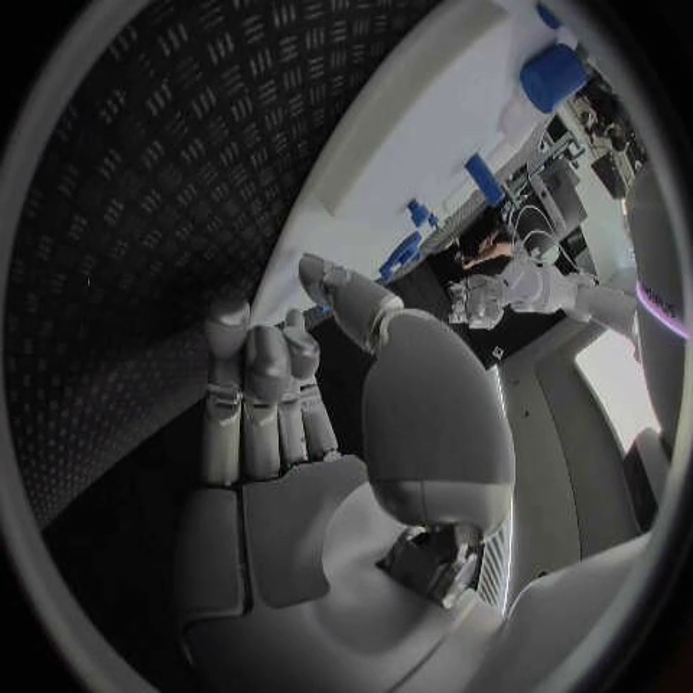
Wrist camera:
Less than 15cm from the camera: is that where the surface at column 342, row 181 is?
Yes
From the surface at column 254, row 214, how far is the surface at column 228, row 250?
Approximately 1.6cm
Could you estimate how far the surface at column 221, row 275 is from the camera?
Approximately 7.5cm
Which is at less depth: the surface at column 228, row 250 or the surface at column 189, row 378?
The surface at column 228, row 250
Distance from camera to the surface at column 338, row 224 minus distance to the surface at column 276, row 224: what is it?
Approximately 2.5cm
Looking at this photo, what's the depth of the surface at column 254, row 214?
Approximately 6.4cm
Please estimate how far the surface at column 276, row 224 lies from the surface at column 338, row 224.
Approximately 3.9cm
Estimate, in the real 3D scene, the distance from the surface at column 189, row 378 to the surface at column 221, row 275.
Approximately 8.3cm
